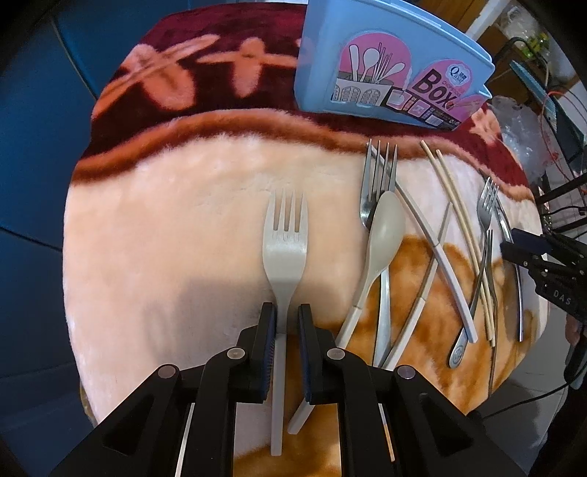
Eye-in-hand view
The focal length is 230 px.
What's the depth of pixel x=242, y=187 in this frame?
~13.1 centimetres
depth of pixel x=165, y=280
~11.8 centimetres
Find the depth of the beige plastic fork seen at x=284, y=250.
~12.3 centimetres
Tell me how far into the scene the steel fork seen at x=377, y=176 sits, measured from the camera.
~13.8 centimetres
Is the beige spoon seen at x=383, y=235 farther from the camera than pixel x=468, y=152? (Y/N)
N
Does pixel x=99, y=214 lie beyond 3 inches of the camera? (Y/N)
Y
